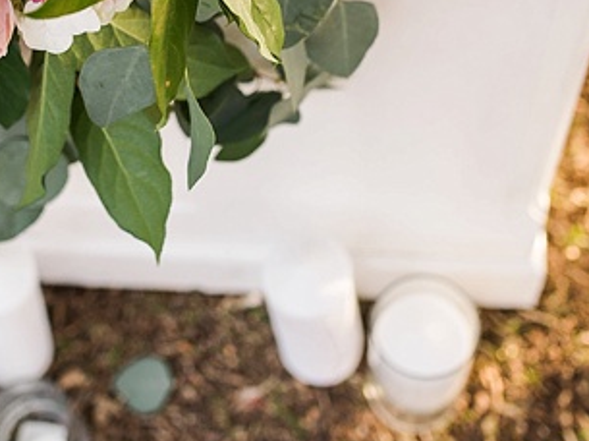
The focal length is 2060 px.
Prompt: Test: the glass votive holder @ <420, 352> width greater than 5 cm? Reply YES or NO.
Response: YES

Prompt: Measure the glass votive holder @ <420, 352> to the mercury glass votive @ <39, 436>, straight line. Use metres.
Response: ~0.262 m

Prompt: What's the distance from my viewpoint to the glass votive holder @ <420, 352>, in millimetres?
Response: It's roughly 1365 mm from the lens.

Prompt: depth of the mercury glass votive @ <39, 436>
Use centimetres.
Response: 139.2 cm.

